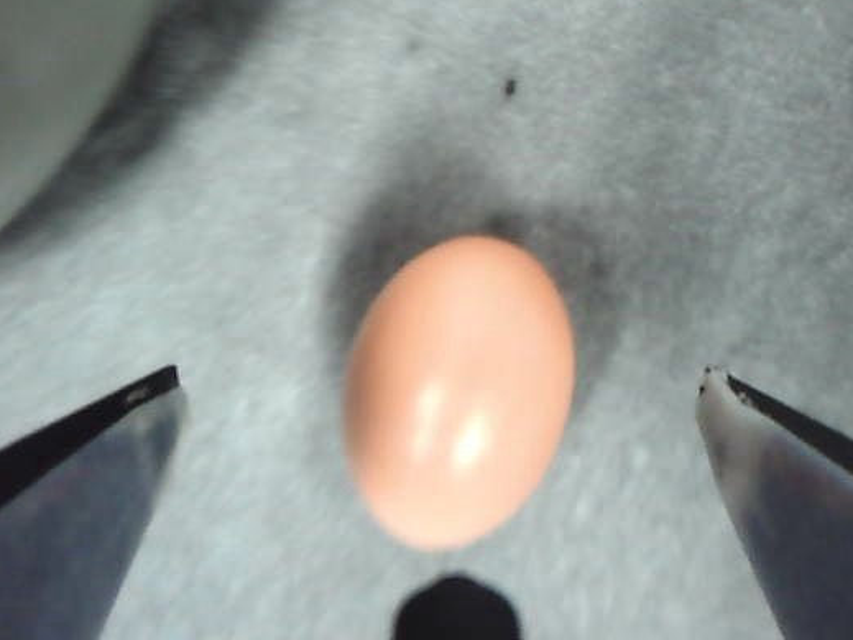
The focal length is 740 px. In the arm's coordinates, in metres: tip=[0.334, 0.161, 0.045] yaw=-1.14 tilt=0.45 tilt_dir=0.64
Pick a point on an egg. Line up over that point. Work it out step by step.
Egg: pixel (459, 389)
Where the gripper would land: (444, 386)
Error right in the image: about 0.003 m
Error up in the image: about -0.001 m
Image right, in the arm's axes = (cos(yaw), sin(yaw)) = (cos(-1.14), sin(-1.14)) = (0.418, -0.909)
Image up, in the arm's axes = (-sin(yaw), cos(yaw)) = (0.909, 0.418)
Move = error right * image right + error up * image up = 0.003 * (0.418, -0.909) + (-0.001) * (0.909, 0.418) = (0.000, -0.003) m
New position = tip + move = (0.334, 0.161) + (0.000, -0.003) = (0.334, 0.158) m
Length of the move = sqrt(0.000^2 + (-0.003)^2) = 0.003 m
Lined up before the move (within 0.02 m)? 0.003 < 0.02, so yes
